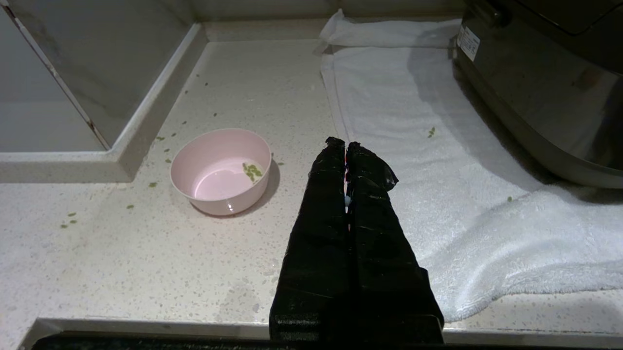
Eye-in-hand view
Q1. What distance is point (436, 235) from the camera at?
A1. roughly 34 centimetres

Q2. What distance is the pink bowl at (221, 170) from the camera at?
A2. roughly 42 centimetres

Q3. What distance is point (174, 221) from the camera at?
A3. roughly 38 centimetres

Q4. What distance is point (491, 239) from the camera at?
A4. roughly 33 centimetres

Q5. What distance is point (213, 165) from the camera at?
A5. roughly 42 centimetres

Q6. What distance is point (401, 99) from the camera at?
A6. roughly 50 centimetres

